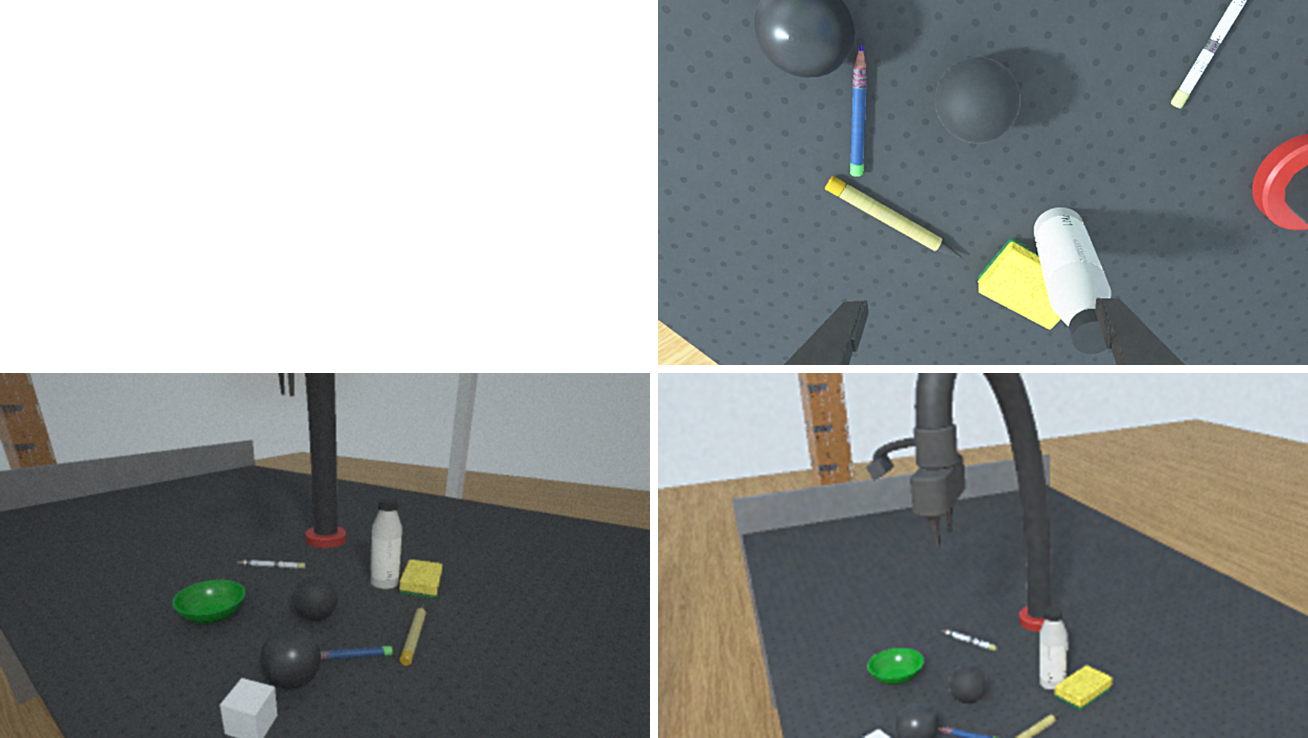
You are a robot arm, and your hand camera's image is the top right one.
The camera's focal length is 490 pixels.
Query: Where along the depth axis is pixel 880,331, counting from the camera? Answer in centimetres.
Result: about 51.9 cm
Query: What's the as-the-crow-flies distance from pixel 728,351 to the sponge near 1019,283? Answer in centimetres.
Result: about 32.1 cm
Query: dist the pencil near 1210,49 to the ball near 805,31? Answer in centimetres.
Result: about 30.3 cm
